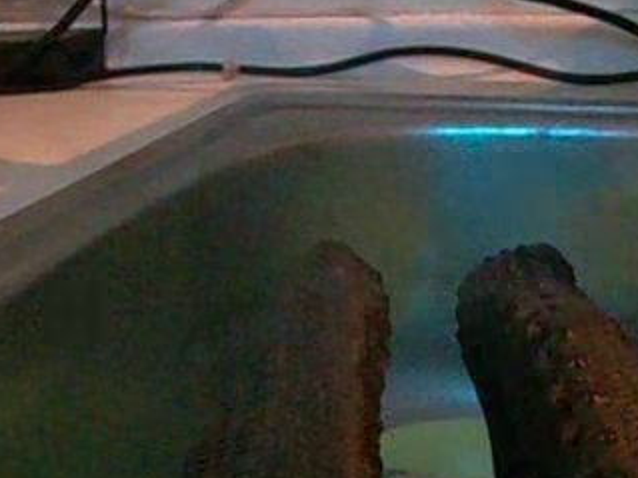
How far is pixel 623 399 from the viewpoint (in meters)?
0.066

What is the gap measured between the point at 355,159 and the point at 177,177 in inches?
3.75

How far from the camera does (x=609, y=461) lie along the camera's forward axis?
0.206 feet

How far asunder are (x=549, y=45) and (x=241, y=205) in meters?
0.202

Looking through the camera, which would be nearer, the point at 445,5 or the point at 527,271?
the point at 527,271

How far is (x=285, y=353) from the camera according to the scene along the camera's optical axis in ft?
0.241

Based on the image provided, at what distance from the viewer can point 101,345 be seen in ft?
0.977

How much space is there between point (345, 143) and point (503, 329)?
32.8cm

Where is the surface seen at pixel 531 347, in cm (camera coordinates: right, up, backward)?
(2.0, -1.0, -7.6)

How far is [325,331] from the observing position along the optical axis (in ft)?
0.255

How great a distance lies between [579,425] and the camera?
66mm

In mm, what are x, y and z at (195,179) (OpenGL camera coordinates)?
(-55, 27, -361)

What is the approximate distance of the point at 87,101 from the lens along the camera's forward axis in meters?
0.497

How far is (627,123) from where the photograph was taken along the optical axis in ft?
1.254

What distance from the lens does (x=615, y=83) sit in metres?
0.434

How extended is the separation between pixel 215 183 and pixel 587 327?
0.995 feet

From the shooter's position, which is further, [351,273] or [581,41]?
[581,41]

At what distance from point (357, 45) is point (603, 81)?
15.0 cm

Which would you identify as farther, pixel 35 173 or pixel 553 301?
pixel 35 173

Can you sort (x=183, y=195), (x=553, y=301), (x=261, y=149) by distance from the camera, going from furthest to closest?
(x=261, y=149)
(x=183, y=195)
(x=553, y=301)

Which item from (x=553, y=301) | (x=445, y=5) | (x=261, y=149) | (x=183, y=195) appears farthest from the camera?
(x=445, y=5)

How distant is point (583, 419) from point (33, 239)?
25.8cm

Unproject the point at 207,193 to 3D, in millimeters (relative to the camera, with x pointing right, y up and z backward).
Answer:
(-50, 20, -363)
